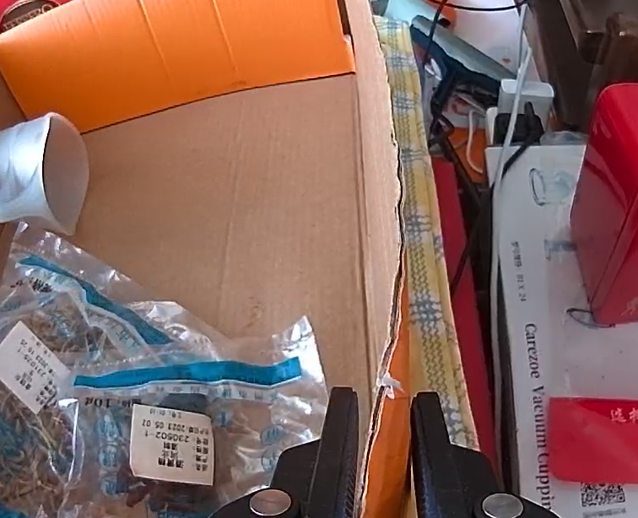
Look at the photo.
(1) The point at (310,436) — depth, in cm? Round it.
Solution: 18 centimetres
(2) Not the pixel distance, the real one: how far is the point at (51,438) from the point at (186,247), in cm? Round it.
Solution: 11 centimetres
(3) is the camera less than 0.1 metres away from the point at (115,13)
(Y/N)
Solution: N
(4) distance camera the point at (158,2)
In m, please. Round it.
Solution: 0.27 metres
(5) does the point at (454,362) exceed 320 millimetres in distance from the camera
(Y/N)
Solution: N
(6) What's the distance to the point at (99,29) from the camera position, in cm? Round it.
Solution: 28 centimetres
